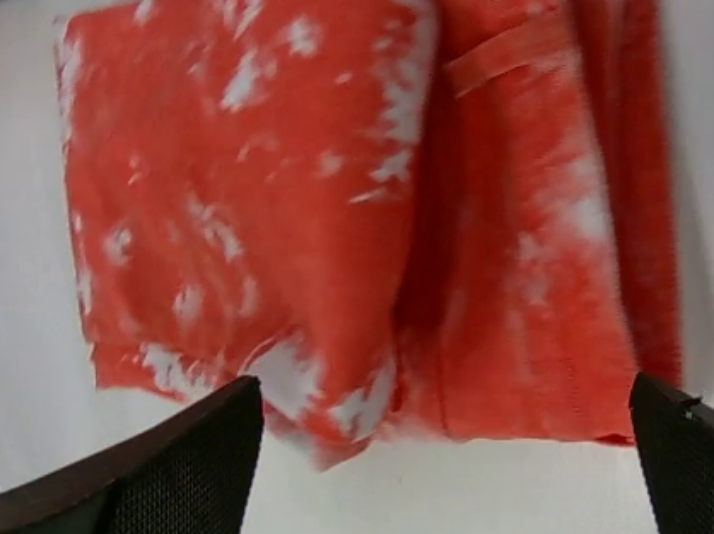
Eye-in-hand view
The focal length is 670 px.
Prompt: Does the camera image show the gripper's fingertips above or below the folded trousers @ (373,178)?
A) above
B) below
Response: B

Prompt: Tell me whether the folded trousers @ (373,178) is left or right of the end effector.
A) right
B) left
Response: B

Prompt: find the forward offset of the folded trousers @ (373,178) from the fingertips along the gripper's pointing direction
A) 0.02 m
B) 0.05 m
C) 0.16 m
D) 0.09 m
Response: D

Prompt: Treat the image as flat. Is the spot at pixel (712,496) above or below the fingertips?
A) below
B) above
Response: A

